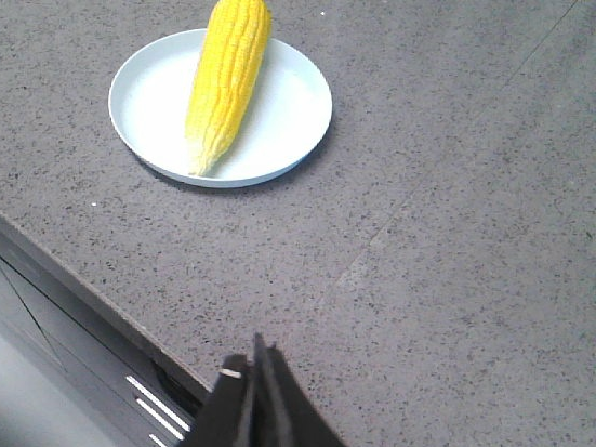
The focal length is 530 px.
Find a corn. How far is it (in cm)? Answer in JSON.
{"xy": [236, 38], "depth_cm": 42.9}
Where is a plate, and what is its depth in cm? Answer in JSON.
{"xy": [287, 119], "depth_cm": 45.3}
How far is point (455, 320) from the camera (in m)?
0.360
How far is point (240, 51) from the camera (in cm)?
42.6
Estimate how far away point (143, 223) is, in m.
0.392
